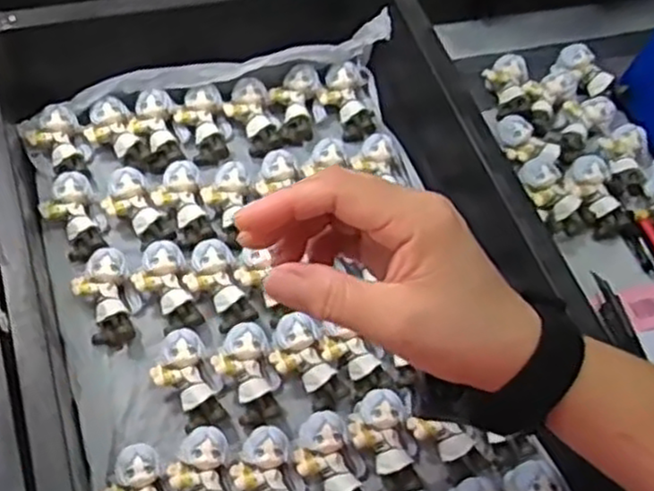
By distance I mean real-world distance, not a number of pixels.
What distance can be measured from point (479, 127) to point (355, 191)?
0.214 metres

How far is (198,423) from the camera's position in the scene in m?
0.416

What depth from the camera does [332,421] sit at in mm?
416

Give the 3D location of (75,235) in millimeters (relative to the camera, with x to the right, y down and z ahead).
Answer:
(-169, -6, 465)

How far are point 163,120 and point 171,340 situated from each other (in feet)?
0.590

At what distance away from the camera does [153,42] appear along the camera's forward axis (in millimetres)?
559

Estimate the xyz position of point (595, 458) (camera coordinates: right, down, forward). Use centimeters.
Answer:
(12.0, 9.7, 32.8)

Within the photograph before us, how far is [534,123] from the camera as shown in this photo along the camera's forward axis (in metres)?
0.600

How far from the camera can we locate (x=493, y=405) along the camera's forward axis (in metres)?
0.329

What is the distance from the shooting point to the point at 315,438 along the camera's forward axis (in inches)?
16.18

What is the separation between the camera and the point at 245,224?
0.296 metres

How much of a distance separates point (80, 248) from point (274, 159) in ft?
0.498

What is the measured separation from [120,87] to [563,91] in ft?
1.131

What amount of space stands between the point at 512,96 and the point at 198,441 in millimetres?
379

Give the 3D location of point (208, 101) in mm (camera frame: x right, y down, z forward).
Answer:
(-92, -106, 544)

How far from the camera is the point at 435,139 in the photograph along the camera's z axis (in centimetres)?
55.0

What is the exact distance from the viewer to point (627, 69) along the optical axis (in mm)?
622

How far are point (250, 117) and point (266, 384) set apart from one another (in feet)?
0.729
